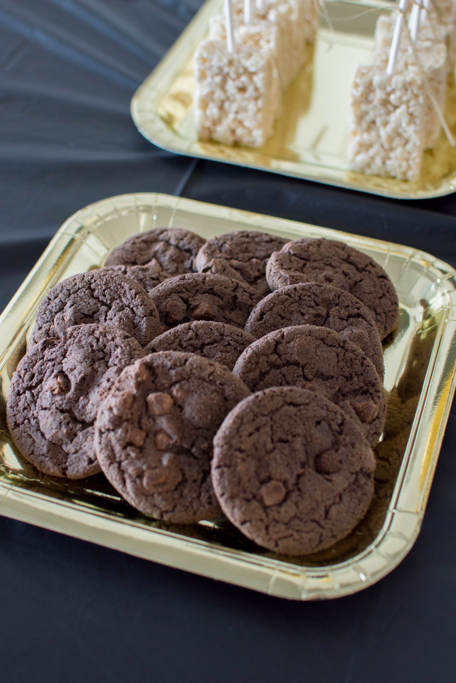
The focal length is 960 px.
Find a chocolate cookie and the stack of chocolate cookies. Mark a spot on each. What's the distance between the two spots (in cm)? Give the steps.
Chocolate cookie: at (165, 433), depth ≈ 41.6 cm
Stack of chocolate cookies: at (214, 381), depth ≈ 42.3 cm
Difference in the image plane ≈ 3.1 cm
Depth difference = 42.3 - 41.6 = 0.7 cm
Straight-line distance = √(difference in the image plane² + depth difference²) = √(3.1² + 0.7²) = 3.2 cm
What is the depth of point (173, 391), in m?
0.42
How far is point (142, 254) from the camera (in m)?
0.54
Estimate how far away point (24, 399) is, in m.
0.46
